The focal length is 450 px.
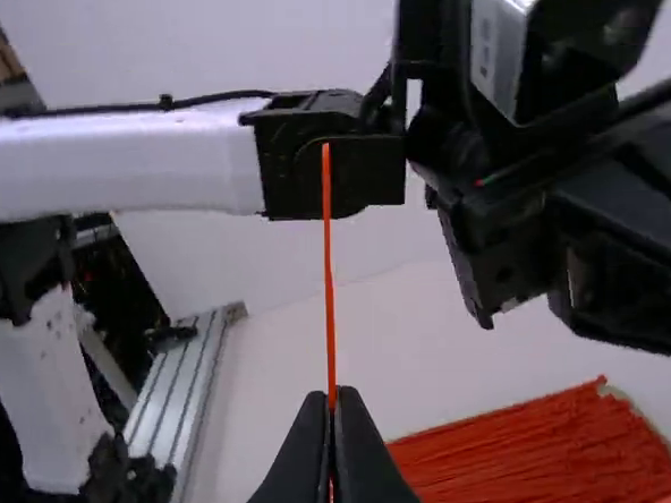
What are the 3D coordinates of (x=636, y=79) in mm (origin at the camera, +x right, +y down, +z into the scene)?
(354, -202, 521)

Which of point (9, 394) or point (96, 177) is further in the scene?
point (9, 394)

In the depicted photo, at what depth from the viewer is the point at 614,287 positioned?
0.146m

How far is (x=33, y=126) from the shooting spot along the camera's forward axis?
24.8cm

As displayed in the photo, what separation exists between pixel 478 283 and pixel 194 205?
0.522 ft

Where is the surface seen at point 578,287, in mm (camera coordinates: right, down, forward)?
(83, 12, 152)

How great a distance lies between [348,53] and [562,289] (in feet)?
2.169

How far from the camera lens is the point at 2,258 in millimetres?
277

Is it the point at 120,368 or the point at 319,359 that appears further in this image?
the point at 120,368

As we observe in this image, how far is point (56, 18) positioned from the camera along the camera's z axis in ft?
2.188

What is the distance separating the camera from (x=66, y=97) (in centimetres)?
71.4

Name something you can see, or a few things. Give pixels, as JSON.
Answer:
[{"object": "strap", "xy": [328, 279]}]

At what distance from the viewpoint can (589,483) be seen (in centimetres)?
42.9

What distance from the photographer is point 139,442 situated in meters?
0.632

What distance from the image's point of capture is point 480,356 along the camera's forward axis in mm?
626

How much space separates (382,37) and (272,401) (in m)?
0.602

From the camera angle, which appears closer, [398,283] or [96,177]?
[96,177]

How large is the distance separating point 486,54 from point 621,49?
36 millimetres
